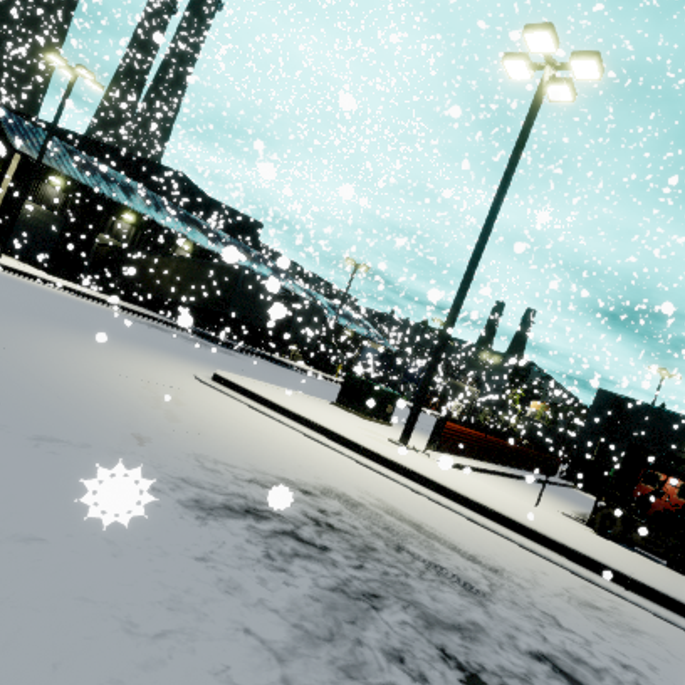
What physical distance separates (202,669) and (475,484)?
8.86m

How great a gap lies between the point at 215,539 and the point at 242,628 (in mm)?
1130

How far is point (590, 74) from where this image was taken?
40.8ft

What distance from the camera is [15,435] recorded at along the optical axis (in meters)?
4.79

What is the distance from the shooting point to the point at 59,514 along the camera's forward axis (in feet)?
11.7

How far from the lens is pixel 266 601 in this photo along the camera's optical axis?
328 cm

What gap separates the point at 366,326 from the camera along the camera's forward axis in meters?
71.4

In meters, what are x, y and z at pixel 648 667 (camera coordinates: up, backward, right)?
(-2.94, -4.36, 2.77)

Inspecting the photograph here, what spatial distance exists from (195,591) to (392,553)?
2.42 meters

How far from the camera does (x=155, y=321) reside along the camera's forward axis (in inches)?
1157

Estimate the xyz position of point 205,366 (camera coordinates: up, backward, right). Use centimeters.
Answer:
(-79, -1657, -391)

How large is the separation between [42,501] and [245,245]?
47058 mm

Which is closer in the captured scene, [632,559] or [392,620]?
[392,620]

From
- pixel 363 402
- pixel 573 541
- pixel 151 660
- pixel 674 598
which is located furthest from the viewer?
pixel 363 402

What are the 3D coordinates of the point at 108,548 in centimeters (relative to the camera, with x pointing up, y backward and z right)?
(-124, -336, -137)

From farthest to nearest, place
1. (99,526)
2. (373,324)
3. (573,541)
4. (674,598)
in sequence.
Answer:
1. (373,324)
2. (573,541)
3. (674,598)
4. (99,526)

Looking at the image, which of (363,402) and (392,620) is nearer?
(392,620)

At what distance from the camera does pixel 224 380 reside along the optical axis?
42.1ft

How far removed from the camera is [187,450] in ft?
20.4

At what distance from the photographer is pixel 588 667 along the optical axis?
12.8 feet

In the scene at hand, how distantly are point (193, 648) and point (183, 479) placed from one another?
267 cm

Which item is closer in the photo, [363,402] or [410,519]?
[410,519]

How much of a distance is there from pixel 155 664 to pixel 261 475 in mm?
3885
